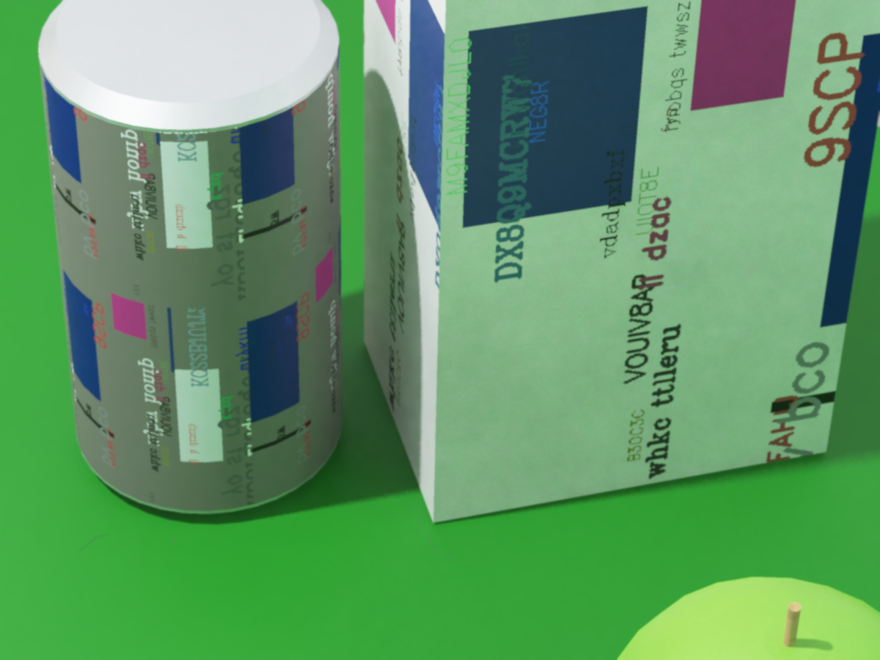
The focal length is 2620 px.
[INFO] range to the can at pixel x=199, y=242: 57.4 cm.
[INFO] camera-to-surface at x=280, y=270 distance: 58.8 cm.
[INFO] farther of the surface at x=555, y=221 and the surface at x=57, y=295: The surface at x=57, y=295.
